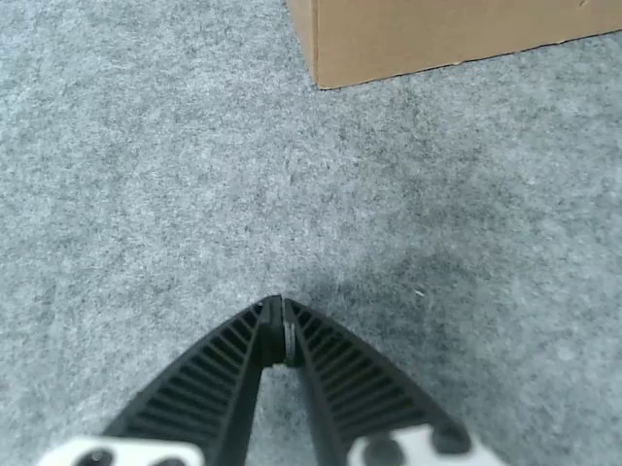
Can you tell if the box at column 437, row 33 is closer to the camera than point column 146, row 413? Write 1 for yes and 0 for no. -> 0
